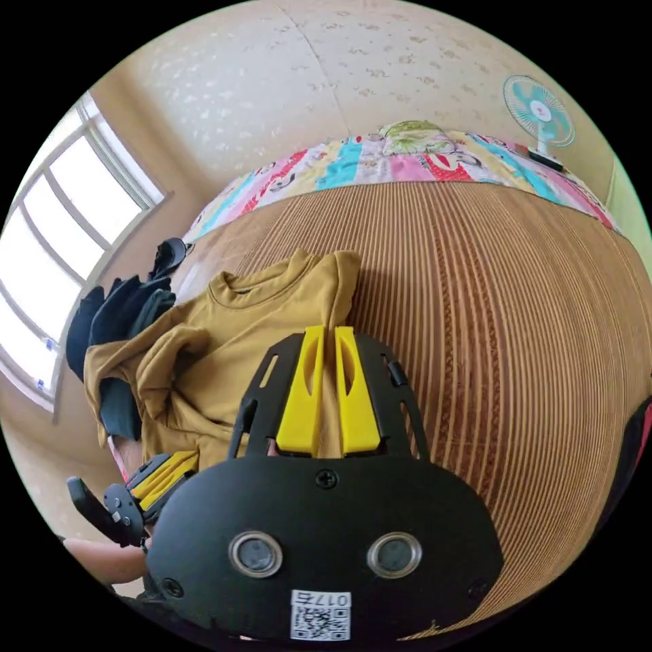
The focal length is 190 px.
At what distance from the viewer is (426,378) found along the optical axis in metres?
0.205

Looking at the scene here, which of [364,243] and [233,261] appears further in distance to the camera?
[233,261]

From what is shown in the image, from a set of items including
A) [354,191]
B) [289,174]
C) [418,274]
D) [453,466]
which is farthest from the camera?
[289,174]

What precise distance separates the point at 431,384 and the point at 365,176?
0.690 meters

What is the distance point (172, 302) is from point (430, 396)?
645mm

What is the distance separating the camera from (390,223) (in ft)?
1.147

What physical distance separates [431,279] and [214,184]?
2173mm

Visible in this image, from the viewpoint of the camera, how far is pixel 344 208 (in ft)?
1.396

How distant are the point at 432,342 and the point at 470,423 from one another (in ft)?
0.360

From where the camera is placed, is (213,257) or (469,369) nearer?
(469,369)

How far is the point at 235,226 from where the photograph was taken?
2.108 feet

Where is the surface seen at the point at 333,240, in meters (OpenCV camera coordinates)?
(0.015, -0.195, 0.377)

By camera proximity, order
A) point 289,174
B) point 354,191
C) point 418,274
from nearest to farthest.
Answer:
point 418,274, point 354,191, point 289,174

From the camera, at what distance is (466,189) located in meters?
0.337

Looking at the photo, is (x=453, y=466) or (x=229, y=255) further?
(x=229, y=255)

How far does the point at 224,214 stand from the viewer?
823 mm

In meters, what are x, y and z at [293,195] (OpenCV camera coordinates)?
(-0.122, -0.506, 0.591)

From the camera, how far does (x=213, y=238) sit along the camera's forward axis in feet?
2.259

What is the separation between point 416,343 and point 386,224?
10.66 inches

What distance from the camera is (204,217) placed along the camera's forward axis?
100.9cm

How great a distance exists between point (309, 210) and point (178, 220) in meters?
1.798

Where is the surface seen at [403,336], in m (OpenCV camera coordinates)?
(0.101, 0.004, 0.238)

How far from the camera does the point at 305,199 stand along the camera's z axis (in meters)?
0.535
